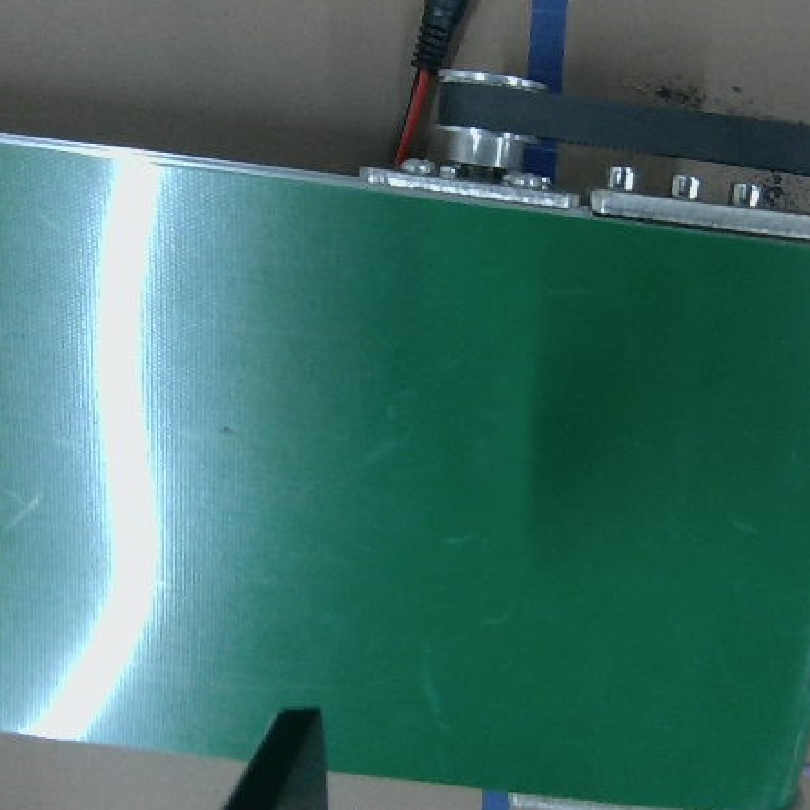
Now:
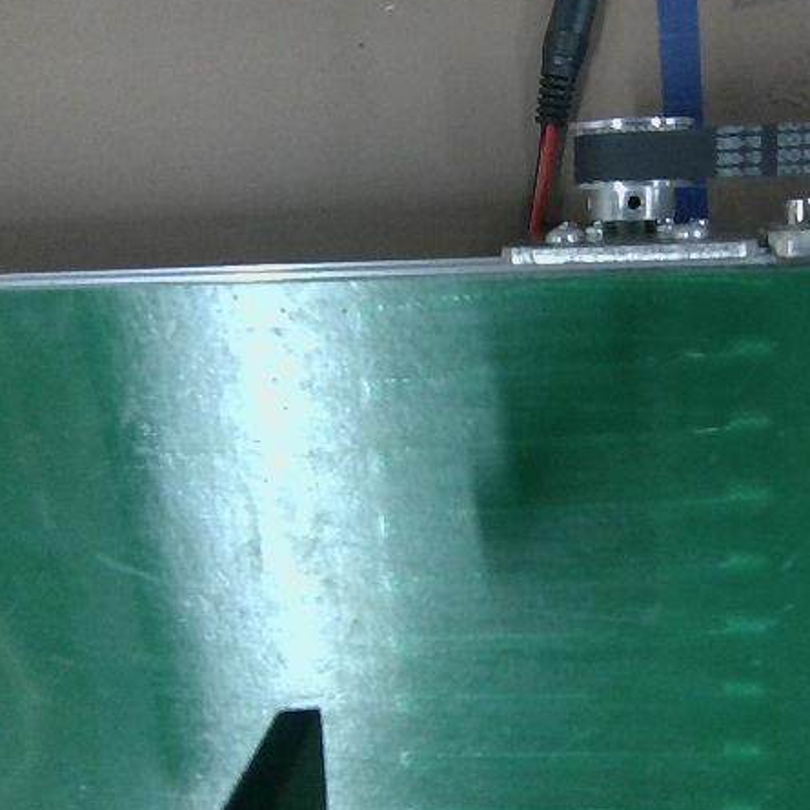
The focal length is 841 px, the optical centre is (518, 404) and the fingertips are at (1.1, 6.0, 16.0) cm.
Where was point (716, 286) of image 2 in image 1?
[540, 228]
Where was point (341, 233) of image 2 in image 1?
[215, 135]
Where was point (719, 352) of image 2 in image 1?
[537, 283]
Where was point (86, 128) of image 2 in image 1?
out of view
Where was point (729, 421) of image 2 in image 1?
[544, 348]
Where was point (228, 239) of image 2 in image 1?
[104, 121]
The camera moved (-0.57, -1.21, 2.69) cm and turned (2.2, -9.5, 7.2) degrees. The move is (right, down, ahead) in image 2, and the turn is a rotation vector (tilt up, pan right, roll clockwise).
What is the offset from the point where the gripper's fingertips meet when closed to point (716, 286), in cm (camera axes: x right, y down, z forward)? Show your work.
Match in image 1: (540, 228)
Lens distortion: small
Corrected for the turn = (540, 228) rotated by (-2.2, 9.5, -7.2) degrees = (660, 249)
Shift in x = 660 - 716 = -56 px
Pixels from centre = 660 - 518 = 142 px
Depth = (focal length × move right - pixels from centre × move ahead) / shift = (841 × (-0.57) - 142 × 2.69) / (-56) = (-479.37 - 381.98) / (-56) = -861.35 / (-56) = 15.4 cm
Right of the camera = (x - centre x) × depth / focal length = (716 - 518) × 15.4 / 841 = 3.6 cm
Down from the camera = (y - centre y) × depth / focal length = (286 - 404) × 15.4 / 841 = -2.2 cm
From the fingertips = (right, down, depth) - fingertips = (3.6, -2.2, 15.4) - (1.1, 6.0, 16.0) = (2.5, -8.2, -0.6) cm
Between the fingers? no
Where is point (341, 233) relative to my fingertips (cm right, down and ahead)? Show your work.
Match in image 1: (215, 135)
Lens distortion: small
Corrected for the turn = (215, 135) rotated by (-2.2, 9.5, -7.2) degrees = (340, 211)
Shift in y = 211 - 233 = -22 px
Pixels from centre = 211 - 404 = -193 px
Depth = (focal length × move down - pixels from centre × move ahead) / shift = (841 × (-1.21) - (-193) × 2.69) / (-22) = (-1017.61 - (-519.17)) / (-22) = -498.44 / (-22) = 22.7 cm
Right of the camera = (x - centre x) × depth / focal length = (341 - 518) × 22.7 / 841 = -4.8 cm
Down from the camera = (y - centre y) × depth / focal length = (233 - 404) × 22.7 / 841 = -4.6 cm
From the fingertips = (right, down, depth) - fingertips = (-4.8, -4.6, 22.7) - (1.1, 6.0, 16.0) = (-5.9, -10.6, 6.7) cm
Between the fingers? no
